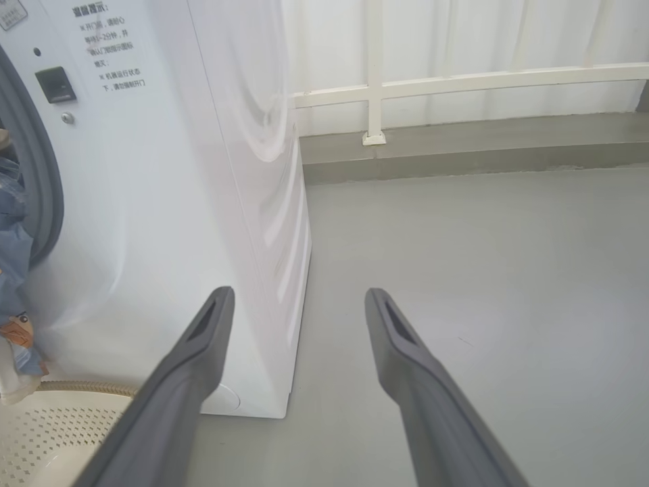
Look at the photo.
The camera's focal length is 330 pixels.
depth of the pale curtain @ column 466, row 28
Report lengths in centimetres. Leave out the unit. 102.5
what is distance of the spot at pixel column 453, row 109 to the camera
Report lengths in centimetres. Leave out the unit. 121.7
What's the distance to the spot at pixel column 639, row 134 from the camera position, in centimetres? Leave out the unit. 104.2
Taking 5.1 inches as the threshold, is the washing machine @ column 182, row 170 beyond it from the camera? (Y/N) Y.
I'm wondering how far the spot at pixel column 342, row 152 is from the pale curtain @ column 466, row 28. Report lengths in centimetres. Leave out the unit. 48.1
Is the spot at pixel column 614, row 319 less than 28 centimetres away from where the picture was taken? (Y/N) N.
